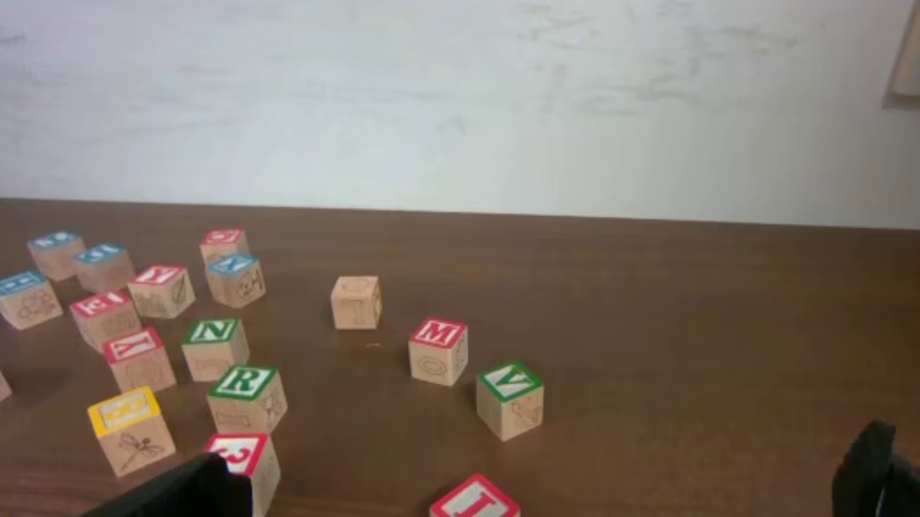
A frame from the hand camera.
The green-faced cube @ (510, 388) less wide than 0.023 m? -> nope
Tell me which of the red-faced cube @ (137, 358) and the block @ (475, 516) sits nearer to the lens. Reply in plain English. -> The block sits closer.
